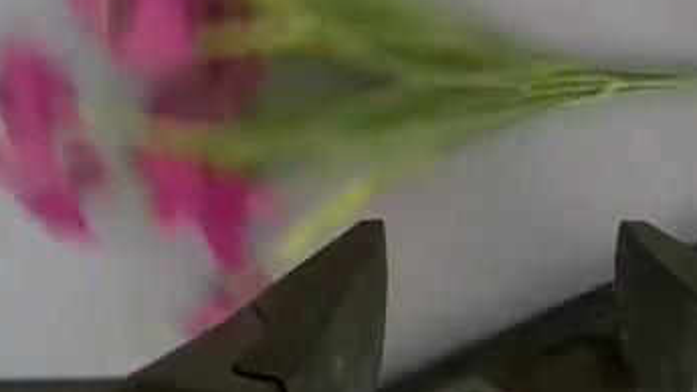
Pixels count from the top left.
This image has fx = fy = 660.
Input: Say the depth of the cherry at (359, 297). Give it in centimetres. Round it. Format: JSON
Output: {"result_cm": null}
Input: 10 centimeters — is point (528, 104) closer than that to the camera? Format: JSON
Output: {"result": false}
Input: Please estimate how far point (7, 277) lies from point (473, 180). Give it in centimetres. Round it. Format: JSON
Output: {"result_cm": 18}
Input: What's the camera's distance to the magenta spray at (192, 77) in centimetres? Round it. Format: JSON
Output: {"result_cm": 23}
